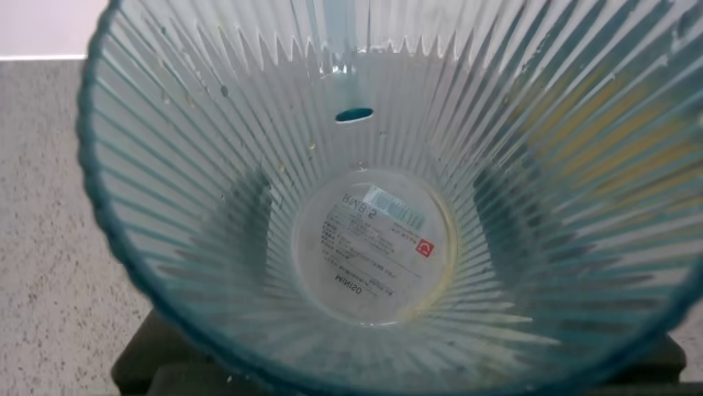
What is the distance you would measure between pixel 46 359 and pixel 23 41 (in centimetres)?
35.9

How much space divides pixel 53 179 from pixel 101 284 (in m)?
0.135

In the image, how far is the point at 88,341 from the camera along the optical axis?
0.287m

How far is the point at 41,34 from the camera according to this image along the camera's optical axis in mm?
399

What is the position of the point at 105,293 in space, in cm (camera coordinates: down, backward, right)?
(8.3, -30.3, -20.6)

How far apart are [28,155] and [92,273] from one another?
0.551ft

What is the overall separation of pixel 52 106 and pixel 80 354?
0.283 metres

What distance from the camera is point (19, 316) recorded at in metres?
0.299

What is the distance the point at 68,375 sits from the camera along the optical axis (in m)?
0.277

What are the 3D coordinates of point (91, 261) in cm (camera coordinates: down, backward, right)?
(5.8, -31.6, -22.8)

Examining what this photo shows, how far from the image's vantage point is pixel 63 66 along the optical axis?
0.423 metres

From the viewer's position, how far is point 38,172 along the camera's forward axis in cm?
36.1

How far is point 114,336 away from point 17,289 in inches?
4.25

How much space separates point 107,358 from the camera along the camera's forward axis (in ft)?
0.920

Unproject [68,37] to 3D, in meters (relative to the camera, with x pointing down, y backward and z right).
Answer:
(-0.181, -0.402, -0.316)

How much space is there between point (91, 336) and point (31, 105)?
0.287 m

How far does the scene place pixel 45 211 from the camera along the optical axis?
0.341m

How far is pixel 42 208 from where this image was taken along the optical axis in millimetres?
342
